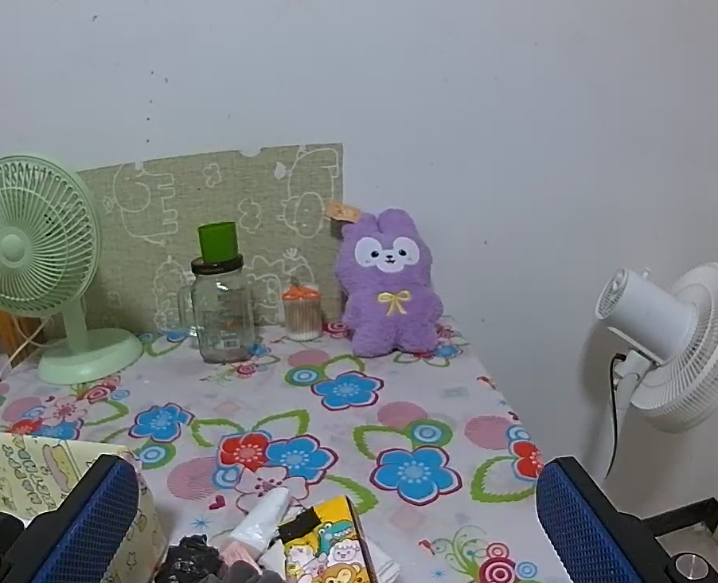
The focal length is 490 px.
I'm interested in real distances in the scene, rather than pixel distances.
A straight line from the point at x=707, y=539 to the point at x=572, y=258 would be 40.7 inches long.
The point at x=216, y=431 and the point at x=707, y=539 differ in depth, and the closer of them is the point at x=216, y=431.
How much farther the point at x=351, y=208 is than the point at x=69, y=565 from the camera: 26.8 inches.
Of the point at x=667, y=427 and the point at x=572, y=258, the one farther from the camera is the point at x=572, y=258.
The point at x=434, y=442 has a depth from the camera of 18.4 inches.
